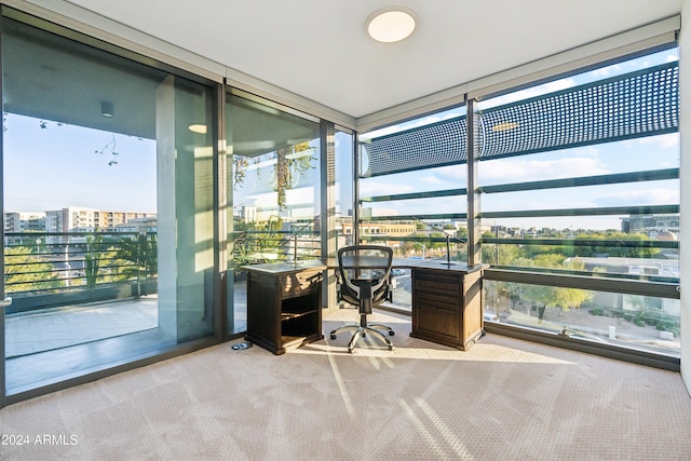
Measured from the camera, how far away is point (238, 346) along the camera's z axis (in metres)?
3.16

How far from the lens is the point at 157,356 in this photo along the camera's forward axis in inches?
111

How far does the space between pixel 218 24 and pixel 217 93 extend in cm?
81

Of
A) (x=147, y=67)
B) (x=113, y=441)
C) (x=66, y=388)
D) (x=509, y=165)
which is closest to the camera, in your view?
(x=113, y=441)

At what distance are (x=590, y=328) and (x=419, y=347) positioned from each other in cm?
160

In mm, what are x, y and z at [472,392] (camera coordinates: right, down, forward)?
(900, 1148, 2291)

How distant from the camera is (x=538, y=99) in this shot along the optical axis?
128 inches

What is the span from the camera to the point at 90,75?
258cm

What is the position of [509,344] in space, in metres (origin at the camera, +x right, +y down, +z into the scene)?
(1.62, 1.13, 3.19)

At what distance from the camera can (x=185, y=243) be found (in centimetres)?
312

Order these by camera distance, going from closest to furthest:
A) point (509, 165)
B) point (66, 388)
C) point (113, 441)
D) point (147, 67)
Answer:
point (113, 441), point (66, 388), point (147, 67), point (509, 165)

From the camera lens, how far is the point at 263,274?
3129 millimetres

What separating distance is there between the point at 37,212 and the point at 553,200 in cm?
439

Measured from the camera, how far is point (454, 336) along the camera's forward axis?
3141mm

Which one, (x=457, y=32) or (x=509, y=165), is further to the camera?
(x=509, y=165)

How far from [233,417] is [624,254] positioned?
11.1 feet

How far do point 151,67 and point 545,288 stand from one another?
4.27 metres

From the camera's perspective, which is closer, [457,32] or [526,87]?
[457,32]

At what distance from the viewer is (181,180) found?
10.1 ft

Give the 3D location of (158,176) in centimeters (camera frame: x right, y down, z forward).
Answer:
(-171, -49, 295)

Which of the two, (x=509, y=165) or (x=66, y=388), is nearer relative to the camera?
(x=66, y=388)

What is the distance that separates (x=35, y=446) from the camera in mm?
1746

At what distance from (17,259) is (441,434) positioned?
3.05 metres
